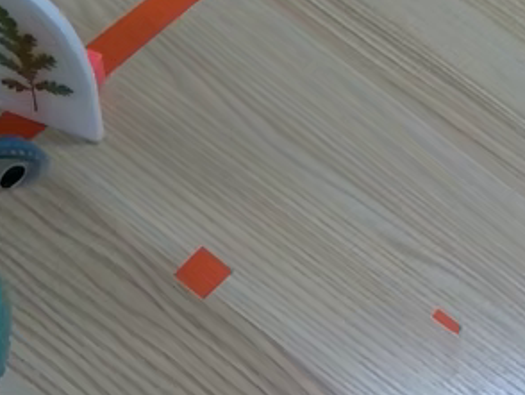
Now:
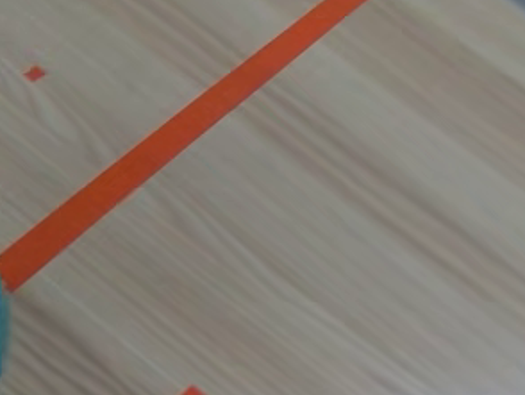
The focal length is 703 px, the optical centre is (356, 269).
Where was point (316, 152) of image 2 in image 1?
[323, 16]
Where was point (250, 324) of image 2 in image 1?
[260, 188]
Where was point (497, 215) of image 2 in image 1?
[512, 81]
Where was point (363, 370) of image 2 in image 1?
[377, 234]
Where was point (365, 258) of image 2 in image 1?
[376, 123]
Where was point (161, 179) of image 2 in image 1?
[162, 43]
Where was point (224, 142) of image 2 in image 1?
[226, 5]
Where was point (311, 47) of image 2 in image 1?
out of view
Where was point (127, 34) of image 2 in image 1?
out of view
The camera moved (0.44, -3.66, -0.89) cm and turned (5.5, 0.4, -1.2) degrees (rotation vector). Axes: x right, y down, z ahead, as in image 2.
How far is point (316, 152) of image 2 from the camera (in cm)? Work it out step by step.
Match in image 1: (323, 16)
Lens distortion: small
With the camera's turn undone = (323, 16) rotated by (-5.5, -0.4, 1.2) degrees = (324, 89)
Parallax in y = 89 - 152 = -63 px
Pixels from centre = 89 - 269 = -180 px
Depth = (focal length * move down - pixels from centre * move ahead) / parallax = (703 * (-3.66) - (-180) * (-0.89)) / (-63) = (-2572.98 - 160.2) / (-63) = -2733.18 / (-63) = 43.4 cm
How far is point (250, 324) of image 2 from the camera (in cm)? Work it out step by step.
Match in image 1: (260, 188)
Lens distortion: small
With the camera's turn undone = (260, 188) rotated by (-5.5, -0.4, 1.2) degrees = (257, 254)
Parallax in y = 254 - 324 = -70 px
Pixels from centre = 254 - 269 = -15 px
Depth = (focal length * move down - pixels from centre * move ahead) / parallax = (703 * (-3.66) - (-15) * (-0.89)) / (-70) = (-2572.98 - 13.35) / (-70) = -2586.33 / (-70) = 36.9 cm
